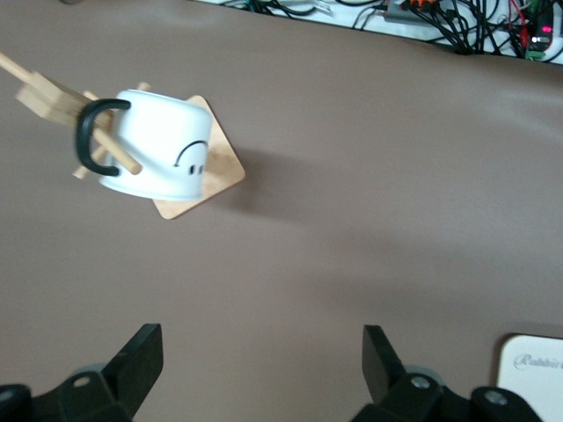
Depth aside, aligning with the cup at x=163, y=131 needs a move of 96 millimetres left and 123 millimetres up.
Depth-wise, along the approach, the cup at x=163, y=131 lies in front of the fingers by 144 millimetres.
